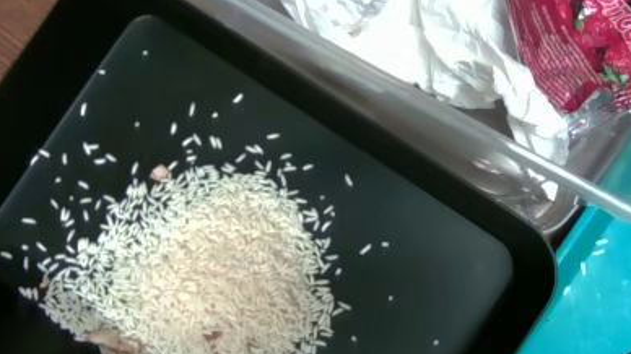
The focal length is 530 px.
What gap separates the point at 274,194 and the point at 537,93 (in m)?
0.138

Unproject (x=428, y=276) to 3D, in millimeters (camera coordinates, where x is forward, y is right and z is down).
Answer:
(261, 57, 50)

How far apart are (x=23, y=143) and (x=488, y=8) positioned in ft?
0.815

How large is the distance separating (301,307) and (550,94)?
6.12 inches

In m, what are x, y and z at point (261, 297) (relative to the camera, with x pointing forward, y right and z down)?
(0.272, -0.027, 0.062)

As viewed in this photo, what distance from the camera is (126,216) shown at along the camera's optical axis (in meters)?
0.290

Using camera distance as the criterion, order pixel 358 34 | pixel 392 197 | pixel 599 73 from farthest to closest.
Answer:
pixel 392 197 → pixel 358 34 → pixel 599 73

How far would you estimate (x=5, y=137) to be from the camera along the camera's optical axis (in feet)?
0.939

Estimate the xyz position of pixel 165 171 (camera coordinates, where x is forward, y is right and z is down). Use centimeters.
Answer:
(28.9, -7.9, -0.3)

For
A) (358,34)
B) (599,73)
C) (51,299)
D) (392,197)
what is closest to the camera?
(599,73)

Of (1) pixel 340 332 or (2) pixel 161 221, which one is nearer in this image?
(1) pixel 340 332

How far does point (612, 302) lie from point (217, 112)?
223 mm

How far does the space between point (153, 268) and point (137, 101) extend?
0.298ft

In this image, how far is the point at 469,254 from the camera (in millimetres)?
259

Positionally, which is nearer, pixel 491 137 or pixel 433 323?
pixel 491 137

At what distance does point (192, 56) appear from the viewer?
295mm

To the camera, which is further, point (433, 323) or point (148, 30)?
point (148, 30)

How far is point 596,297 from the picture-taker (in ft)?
0.806

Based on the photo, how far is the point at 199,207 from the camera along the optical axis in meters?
0.283

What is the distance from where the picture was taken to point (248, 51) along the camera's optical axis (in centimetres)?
27.7

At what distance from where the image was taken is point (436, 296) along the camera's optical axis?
0.850 feet

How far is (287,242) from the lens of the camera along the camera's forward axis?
27.4cm

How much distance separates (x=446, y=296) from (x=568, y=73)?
0.120 m
